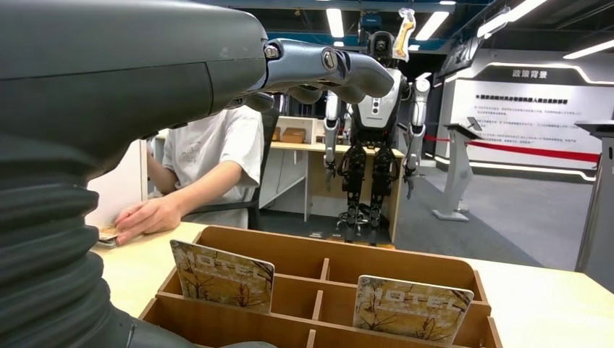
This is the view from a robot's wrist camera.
Checking: how far is point (391, 48) from point (208, 241), in m?

1.52 m

What depth would a depth sensor at the camera report for point (391, 48), in m?

1.51 m

Tell me the distance from the viewpoint to point (208, 241). Answer in m.

0.22 m

